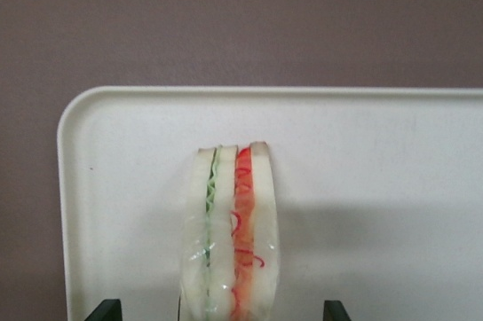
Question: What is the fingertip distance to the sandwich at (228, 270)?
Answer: 1.6 centimeters

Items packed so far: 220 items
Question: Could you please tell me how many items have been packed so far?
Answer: 220 items

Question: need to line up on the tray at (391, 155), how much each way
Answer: 10.7 centimeters right, then 6.7 centimeters up

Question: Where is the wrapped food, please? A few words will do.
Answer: On the white tray

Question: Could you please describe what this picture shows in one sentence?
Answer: A wrapped sandwich with green and red fillings sits on a cream-white tray on a brownish surface, with dark gripper tips at the bottom edge.

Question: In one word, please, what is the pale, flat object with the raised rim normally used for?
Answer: Carrying

